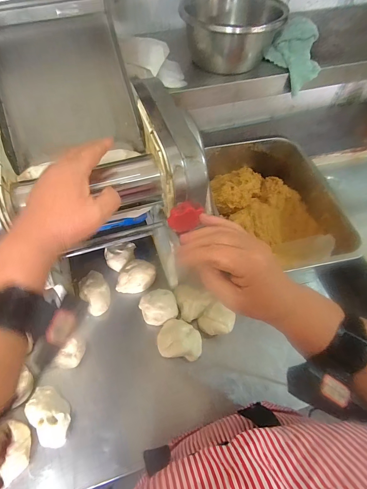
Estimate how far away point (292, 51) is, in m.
0.536
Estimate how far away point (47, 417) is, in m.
0.453
